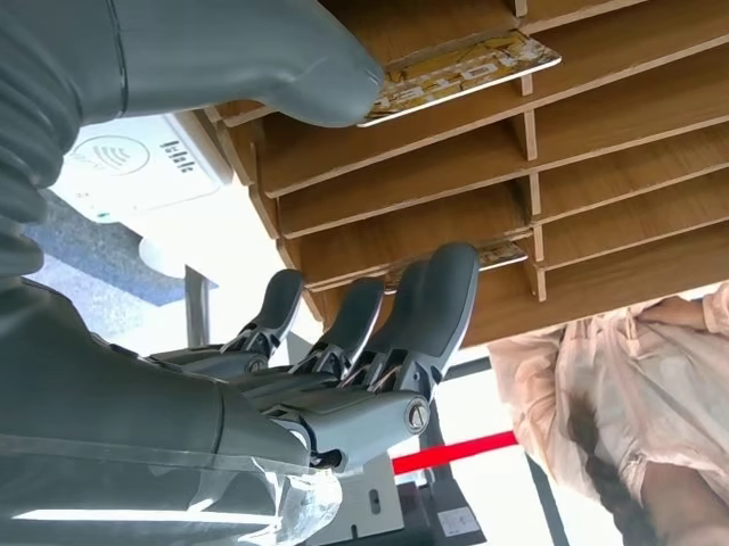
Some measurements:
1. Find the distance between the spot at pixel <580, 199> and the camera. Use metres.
Roughly 0.186 metres.
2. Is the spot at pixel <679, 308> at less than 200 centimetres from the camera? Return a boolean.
True
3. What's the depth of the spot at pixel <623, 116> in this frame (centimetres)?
Roughly 17.4 centimetres.
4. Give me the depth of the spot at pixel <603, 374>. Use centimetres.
Depth: 74.7 centimetres.
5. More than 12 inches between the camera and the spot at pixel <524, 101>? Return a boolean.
False
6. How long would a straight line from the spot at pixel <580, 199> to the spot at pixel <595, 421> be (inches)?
Straight line: 25.9 inches.
